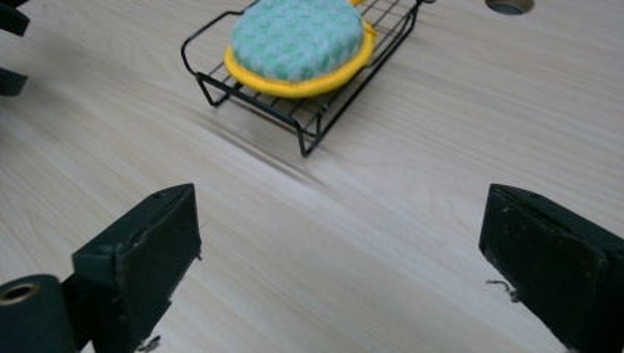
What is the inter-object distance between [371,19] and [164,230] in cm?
34.8

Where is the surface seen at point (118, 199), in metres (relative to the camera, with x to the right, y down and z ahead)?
(-0.158, 0.019, 0.261)

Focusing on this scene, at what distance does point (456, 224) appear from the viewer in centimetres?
22.5

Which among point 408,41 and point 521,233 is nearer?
point 521,233

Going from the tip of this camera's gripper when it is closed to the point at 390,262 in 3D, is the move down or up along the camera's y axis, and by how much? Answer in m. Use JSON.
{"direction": "down", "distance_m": 0.052}

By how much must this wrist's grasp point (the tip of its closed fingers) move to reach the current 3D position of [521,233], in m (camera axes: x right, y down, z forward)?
(0.042, 0.007, -0.036)

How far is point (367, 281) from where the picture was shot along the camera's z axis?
210 mm

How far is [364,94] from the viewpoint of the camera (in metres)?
0.295

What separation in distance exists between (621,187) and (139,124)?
397mm

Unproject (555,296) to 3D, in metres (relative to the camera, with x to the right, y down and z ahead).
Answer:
(0.053, 0.026, 0.069)

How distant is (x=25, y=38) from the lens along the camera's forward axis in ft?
1.291

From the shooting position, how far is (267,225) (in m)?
0.237

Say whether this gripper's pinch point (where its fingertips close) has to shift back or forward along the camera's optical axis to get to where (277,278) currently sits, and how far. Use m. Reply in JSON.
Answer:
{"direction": "forward", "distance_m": 0.104}

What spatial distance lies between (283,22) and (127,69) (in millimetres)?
201

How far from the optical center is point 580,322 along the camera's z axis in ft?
0.208

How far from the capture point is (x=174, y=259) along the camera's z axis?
0.255ft

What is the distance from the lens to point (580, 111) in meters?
0.265

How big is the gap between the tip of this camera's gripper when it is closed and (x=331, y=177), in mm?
141

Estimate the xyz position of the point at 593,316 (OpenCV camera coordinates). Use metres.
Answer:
(0.054, 0.027, 0.061)

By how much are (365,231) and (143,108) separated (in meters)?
0.245

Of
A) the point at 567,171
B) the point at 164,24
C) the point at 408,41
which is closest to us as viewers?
the point at 567,171

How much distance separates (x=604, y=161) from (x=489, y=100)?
0.307ft

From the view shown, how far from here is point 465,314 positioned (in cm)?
19.5

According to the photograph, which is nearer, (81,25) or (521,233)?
(521,233)

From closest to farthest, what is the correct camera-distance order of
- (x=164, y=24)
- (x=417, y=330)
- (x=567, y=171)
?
(x=417, y=330)
(x=567, y=171)
(x=164, y=24)

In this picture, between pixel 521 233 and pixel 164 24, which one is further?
pixel 164 24

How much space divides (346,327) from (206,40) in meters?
0.325
